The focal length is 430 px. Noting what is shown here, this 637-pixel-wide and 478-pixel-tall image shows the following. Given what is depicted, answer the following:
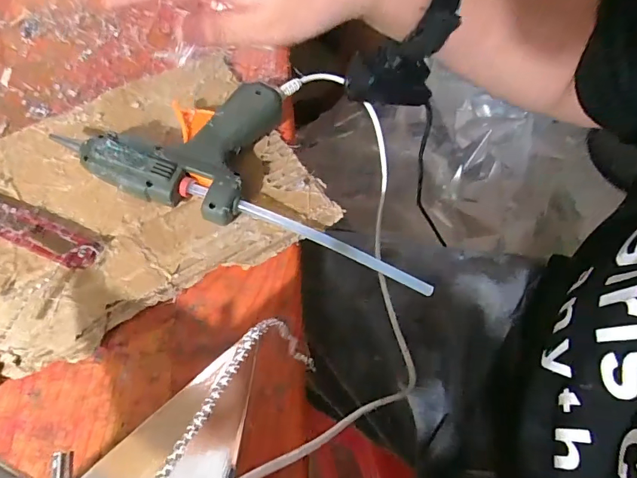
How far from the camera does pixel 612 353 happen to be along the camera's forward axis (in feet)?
0.692

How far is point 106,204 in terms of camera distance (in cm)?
30.0

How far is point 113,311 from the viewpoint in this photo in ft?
0.877

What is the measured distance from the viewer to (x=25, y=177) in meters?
0.308

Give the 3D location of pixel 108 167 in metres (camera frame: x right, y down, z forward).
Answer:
(-0.137, -0.047, 0.283)

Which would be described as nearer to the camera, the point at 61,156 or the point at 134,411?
the point at 134,411

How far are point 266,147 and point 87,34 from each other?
0.199 m

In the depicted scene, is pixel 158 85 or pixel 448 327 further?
pixel 448 327

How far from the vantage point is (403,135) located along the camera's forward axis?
609 millimetres

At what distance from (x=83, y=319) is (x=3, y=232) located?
81mm

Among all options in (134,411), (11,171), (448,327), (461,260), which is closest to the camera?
(134,411)

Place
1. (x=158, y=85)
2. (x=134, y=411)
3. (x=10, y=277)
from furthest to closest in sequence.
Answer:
(x=158, y=85) > (x=10, y=277) > (x=134, y=411)

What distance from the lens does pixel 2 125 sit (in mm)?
332

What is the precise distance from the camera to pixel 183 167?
28.6 cm

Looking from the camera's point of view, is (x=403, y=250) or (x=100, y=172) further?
(x=403, y=250)

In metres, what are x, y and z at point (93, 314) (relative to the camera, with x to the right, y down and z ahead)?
(-0.138, 0.046, 0.265)

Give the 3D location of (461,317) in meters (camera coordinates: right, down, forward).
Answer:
(0.128, 0.071, 0.390)

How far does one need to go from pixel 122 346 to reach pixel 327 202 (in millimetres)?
162

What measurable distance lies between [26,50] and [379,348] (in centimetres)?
39.5

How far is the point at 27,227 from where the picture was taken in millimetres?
283

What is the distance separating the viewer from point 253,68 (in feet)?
1.220

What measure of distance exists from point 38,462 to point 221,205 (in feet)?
0.577

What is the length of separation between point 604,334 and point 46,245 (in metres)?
0.327
